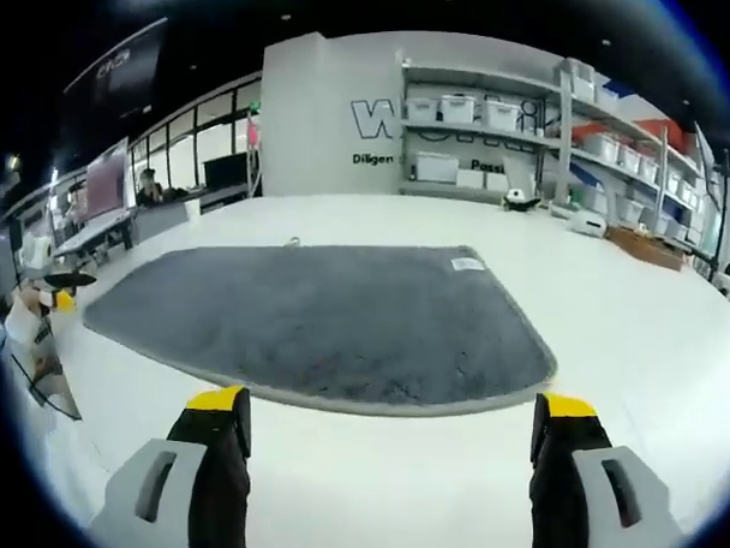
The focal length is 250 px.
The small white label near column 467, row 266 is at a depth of 15.0in.
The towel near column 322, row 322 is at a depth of 10.2in.
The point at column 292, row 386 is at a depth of 7.2in.
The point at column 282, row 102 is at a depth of 92.4in.
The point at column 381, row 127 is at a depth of 95.0in.
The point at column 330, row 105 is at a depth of 92.8in.
